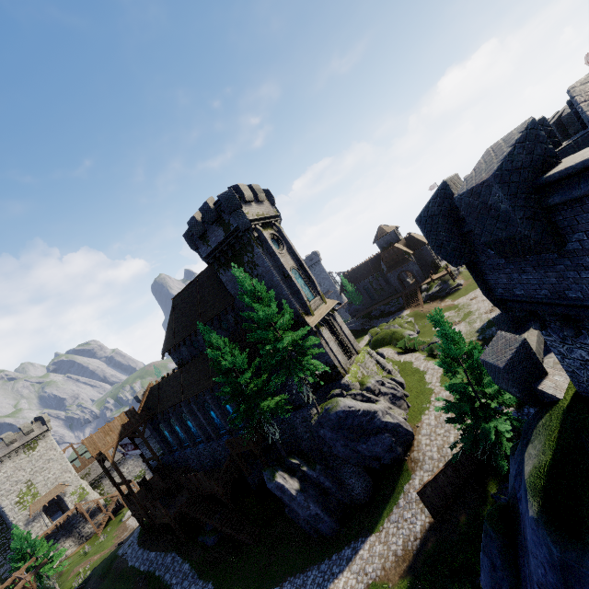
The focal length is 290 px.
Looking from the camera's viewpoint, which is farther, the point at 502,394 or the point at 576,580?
the point at 502,394

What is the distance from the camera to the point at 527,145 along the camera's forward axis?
5.27m

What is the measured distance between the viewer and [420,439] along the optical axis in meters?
23.0

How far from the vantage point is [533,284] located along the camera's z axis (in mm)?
6723

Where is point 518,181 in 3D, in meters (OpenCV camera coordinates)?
(4.03, -2.03, 5.30)

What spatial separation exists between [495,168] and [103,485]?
79.0 meters

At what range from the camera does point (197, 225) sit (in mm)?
27984

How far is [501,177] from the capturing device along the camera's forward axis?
531cm

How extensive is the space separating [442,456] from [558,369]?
1346 cm

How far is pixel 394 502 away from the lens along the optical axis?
2102 centimetres

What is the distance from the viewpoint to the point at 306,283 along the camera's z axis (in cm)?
3008

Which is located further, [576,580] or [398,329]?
[398,329]

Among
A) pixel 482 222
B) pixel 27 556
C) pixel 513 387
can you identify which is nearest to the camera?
pixel 482 222

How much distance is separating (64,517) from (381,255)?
75448 millimetres

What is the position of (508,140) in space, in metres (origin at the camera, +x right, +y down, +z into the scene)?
(4.08, -2.94, 5.61)

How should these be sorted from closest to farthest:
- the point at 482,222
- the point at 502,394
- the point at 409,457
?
the point at 482,222
the point at 502,394
the point at 409,457

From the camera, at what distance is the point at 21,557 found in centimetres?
3634

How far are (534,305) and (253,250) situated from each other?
893 inches

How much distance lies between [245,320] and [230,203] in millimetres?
11640

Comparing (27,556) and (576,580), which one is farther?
(27,556)

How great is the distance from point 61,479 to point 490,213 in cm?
7497

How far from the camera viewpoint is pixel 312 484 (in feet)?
79.8

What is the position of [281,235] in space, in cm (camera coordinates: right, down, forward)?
(-138, -616, 3056)
